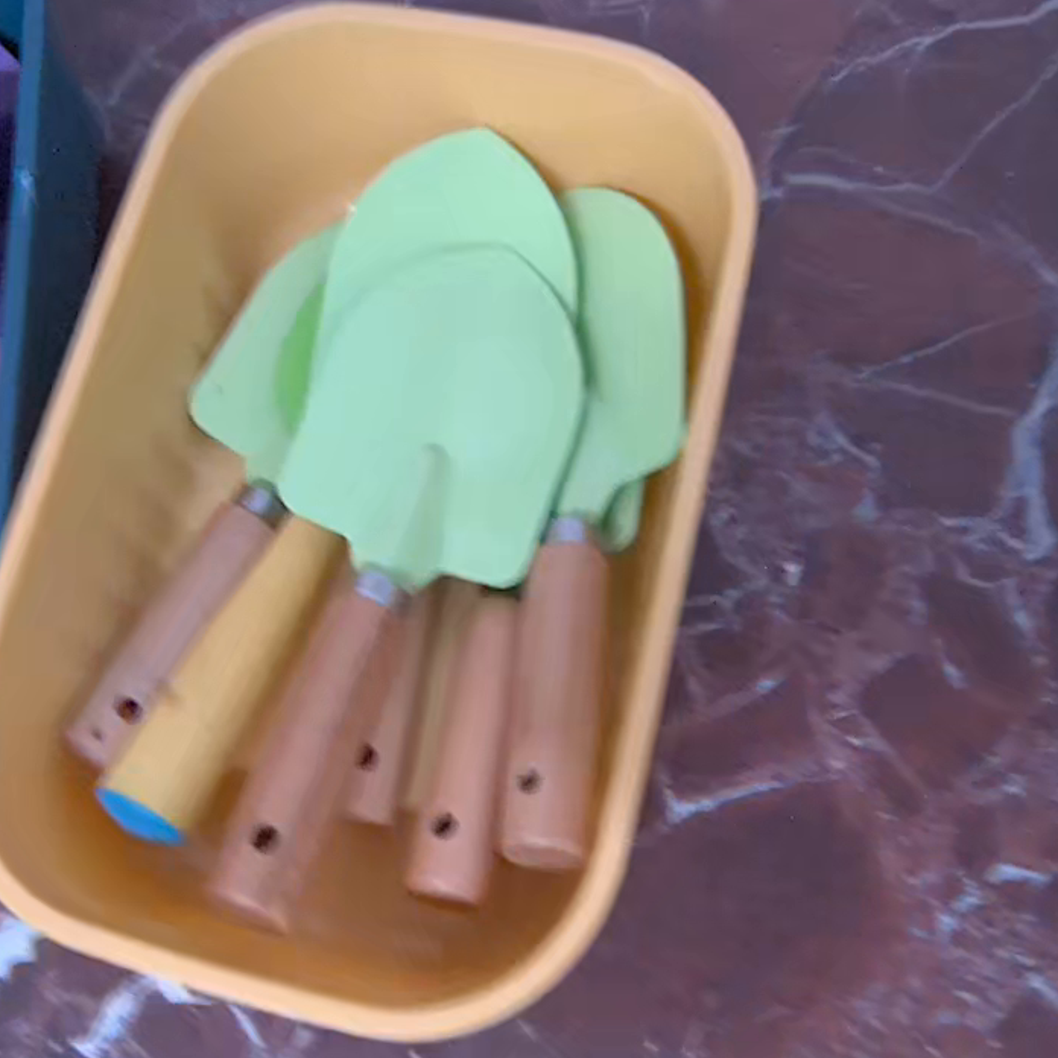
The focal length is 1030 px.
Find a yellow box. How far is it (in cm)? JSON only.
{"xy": [332, 84], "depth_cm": 30.3}
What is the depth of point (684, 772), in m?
0.30
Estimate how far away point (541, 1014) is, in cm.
28.3
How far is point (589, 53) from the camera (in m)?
0.28
